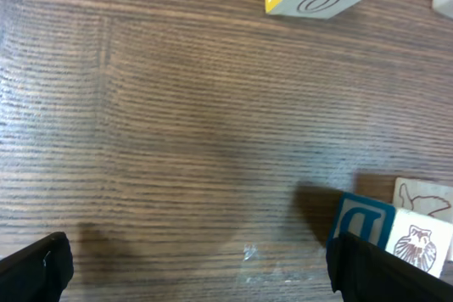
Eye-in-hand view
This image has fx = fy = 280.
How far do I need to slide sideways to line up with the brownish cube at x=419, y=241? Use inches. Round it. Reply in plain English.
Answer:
With respect to the gripper tips, the lateral displacement of the brownish cube at x=419, y=241 is 3 inches to the right.
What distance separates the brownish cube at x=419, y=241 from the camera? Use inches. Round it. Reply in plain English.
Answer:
Looking through the camera, the brownish cube at x=419, y=241 is about 4 inches away.
